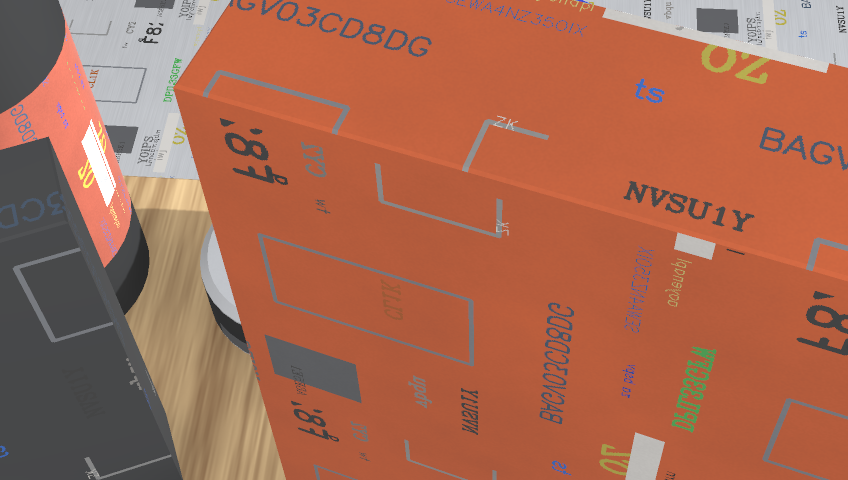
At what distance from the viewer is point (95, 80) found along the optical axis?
1652 mm

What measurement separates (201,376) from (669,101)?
0.341 meters

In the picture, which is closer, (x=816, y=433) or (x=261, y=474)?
(x=816, y=433)

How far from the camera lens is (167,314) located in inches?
23.91

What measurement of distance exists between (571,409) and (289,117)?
0.119 m

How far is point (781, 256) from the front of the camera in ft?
0.899

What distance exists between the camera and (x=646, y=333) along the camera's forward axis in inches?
12.41

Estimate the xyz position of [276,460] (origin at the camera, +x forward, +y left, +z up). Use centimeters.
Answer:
(56.2, 6.4, -9.5)

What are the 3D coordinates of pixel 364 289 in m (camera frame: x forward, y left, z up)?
(0.351, 0.016, -0.013)

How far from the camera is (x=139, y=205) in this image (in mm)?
645

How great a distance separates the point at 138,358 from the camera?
51.5 cm

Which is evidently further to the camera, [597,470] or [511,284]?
[597,470]

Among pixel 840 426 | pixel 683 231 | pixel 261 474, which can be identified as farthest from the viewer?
pixel 261 474

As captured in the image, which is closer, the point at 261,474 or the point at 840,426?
the point at 840,426

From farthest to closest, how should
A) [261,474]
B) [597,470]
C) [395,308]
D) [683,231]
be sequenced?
[261,474] → [597,470] → [395,308] → [683,231]

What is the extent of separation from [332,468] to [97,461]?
11.2 centimetres

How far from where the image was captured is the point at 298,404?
1.404ft

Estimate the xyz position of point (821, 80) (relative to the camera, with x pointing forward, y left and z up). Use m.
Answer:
(0.302, -0.092, 0.037)

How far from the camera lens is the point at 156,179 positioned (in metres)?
0.654

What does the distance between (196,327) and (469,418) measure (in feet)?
0.805

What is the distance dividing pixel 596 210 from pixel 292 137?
0.074 meters

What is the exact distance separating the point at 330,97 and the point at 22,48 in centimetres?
20.6

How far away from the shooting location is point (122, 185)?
0.579 m
